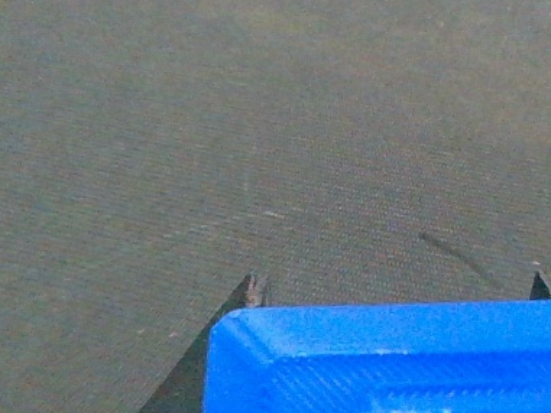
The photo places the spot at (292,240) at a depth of 23.5 centimetres.
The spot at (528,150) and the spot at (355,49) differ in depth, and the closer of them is the spot at (528,150).
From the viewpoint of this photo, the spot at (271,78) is 29.3 centimetres away.
